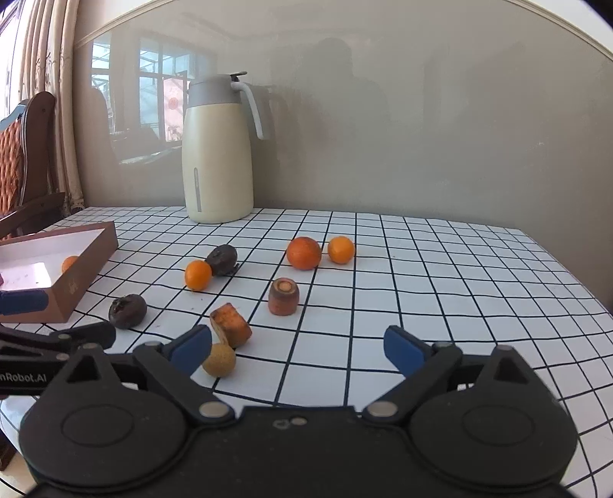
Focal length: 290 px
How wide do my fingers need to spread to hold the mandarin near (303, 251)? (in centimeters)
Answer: Approx. 4.1 centimeters.
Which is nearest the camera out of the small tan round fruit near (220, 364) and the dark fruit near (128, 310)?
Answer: The small tan round fruit.
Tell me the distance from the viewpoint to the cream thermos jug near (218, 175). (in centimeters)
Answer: Approx. 46.5 centimeters.
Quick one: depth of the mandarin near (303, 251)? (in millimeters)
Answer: Approx. 334 millimeters.
